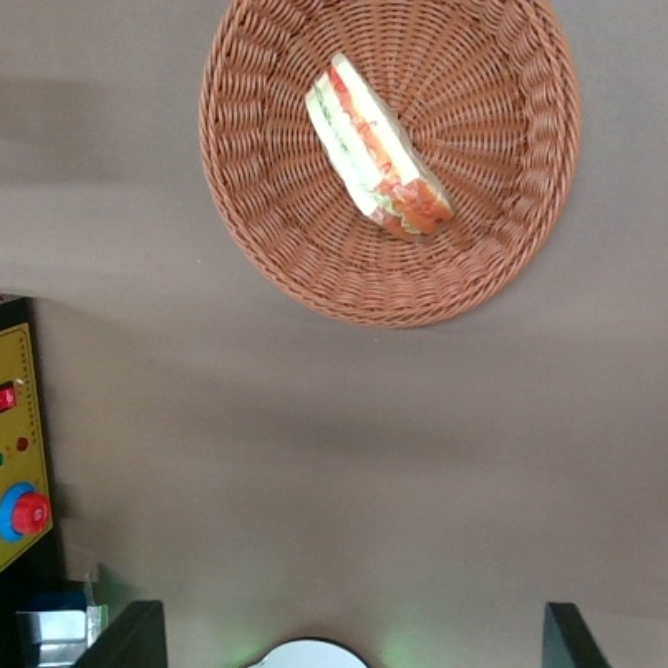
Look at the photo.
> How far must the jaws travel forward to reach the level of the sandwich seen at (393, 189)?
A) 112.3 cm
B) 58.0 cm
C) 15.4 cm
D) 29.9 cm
D) 29.9 cm
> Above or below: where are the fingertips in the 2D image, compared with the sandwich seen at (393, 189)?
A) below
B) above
A) below
